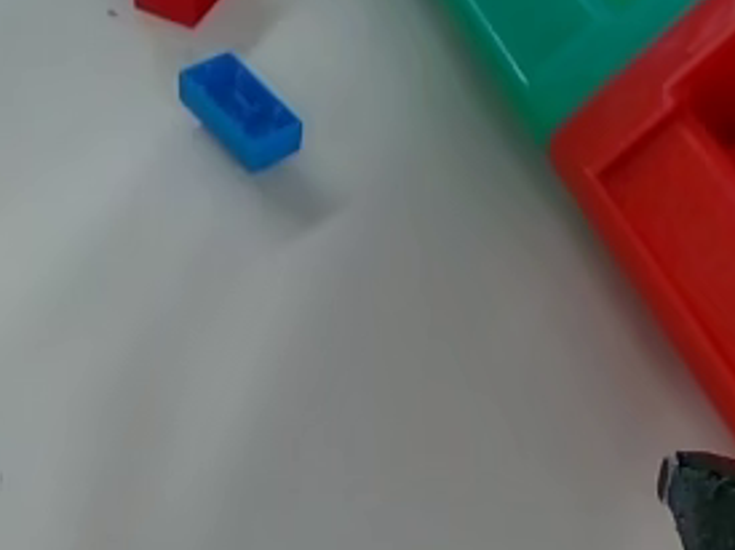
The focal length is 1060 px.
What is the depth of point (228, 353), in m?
0.23
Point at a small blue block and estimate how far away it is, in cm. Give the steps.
Pixel: (220, 92)
Edges: (196, 67), (285, 156)
Size in the image = √((285 - 196)² + (156 - 67)²) = 126 px
Real size ≈ 3.1 cm
Distance = focal length × real size / size in the image = 1060 × 3.1 / 126 = 26.1 cm
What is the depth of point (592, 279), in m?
0.25
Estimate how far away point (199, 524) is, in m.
0.21
